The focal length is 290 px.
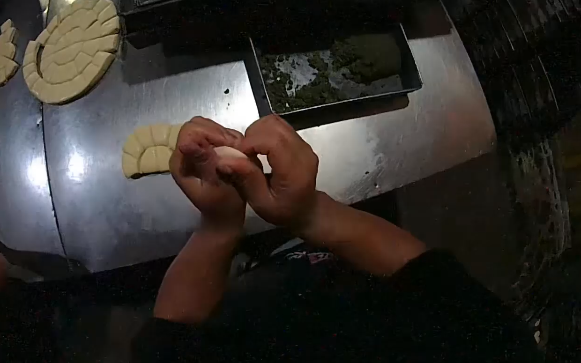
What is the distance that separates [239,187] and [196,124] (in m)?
0.07

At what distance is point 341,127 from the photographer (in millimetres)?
643

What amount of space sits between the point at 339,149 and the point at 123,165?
0.49 m

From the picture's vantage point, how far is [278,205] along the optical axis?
256mm

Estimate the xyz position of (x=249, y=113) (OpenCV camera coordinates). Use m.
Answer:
(-0.089, -0.149, 0.615)

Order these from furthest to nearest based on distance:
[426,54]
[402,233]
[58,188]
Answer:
[426,54], [58,188], [402,233]

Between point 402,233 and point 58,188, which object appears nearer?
point 402,233

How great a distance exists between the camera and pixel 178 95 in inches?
23.32

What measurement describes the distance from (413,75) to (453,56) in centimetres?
22.6

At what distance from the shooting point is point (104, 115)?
566 millimetres

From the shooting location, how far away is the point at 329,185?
0.63 m

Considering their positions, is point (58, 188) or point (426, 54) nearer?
point (58, 188)

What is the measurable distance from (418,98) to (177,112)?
1.932 ft

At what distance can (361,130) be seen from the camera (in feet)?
2.13

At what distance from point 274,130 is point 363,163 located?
450mm

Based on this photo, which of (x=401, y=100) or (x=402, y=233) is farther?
(x=401, y=100)

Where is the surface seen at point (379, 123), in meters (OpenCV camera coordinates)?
(0.212, -0.137, 0.654)

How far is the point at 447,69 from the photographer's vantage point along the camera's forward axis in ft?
2.23

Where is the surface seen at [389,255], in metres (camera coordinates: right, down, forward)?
(0.138, 0.104, 0.376)

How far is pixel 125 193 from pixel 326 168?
45.3cm

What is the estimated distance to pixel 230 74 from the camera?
614mm

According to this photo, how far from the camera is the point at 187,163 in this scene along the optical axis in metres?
0.23

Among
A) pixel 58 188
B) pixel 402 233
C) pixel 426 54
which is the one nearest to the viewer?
pixel 402 233
